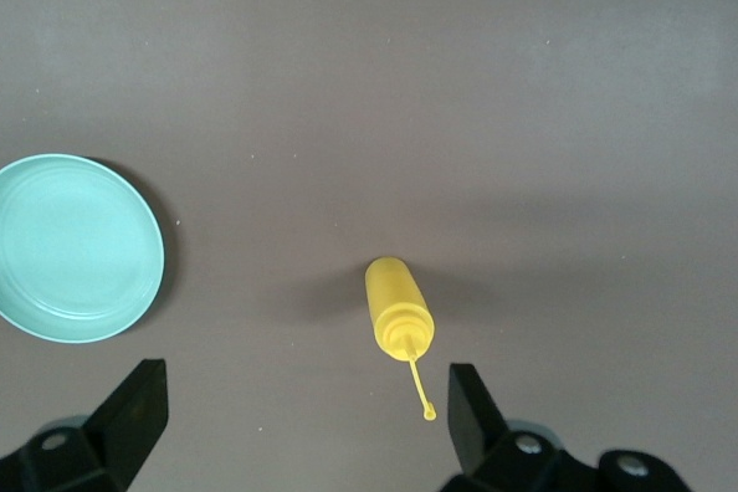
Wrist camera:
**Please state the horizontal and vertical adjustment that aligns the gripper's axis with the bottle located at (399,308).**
right by 58 mm and down by 55 mm

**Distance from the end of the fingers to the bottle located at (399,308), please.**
232 mm

